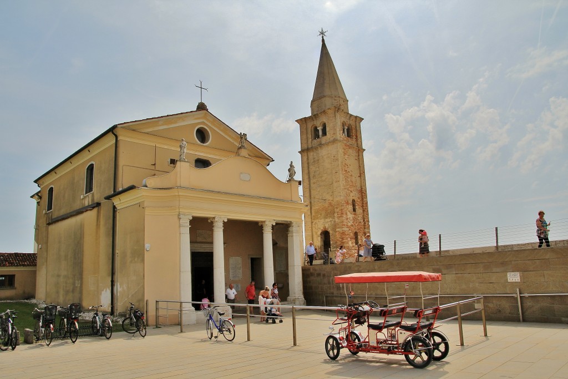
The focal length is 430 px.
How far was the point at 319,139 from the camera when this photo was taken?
37.6 meters

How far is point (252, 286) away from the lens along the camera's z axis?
1856cm

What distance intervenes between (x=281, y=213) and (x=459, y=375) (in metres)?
13.8

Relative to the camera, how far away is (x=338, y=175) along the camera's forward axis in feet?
116

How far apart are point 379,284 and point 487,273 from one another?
4.65 m

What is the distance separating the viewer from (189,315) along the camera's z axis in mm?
15930

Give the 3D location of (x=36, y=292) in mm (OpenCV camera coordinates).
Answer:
(-16368, 6782, 28203)

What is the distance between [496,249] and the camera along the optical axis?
53.2 feet

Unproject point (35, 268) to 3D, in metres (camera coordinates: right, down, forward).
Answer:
(-18.17, 5.75, 31.17)

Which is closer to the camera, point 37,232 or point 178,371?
point 178,371

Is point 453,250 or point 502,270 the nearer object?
point 502,270

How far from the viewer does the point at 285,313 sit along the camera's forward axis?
1900 cm

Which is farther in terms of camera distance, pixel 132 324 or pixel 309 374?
pixel 132 324

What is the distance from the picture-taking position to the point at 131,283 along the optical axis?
16.4 m

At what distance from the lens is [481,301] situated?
1082 centimetres

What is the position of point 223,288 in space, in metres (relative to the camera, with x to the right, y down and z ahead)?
(-2.46, 4.00, 17.28)

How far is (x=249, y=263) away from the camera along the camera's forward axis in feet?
71.7

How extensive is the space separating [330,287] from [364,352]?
1066cm

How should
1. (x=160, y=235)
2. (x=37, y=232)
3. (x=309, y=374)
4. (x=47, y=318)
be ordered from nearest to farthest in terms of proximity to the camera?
(x=309, y=374)
(x=47, y=318)
(x=160, y=235)
(x=37, y=232)

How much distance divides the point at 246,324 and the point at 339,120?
24.4 meters

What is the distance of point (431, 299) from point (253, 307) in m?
7.98

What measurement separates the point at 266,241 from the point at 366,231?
18.9 m

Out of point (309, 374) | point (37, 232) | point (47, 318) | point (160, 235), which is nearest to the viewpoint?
point (309, 374)
